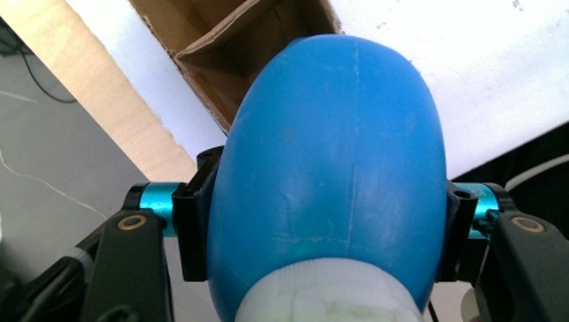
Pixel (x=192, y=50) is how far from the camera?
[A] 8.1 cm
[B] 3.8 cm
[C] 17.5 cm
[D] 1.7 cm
C
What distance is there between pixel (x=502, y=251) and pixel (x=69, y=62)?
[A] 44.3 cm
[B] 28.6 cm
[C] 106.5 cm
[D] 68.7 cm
A
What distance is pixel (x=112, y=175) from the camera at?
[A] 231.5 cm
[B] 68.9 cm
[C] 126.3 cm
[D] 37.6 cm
C
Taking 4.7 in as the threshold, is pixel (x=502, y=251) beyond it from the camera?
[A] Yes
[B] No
B
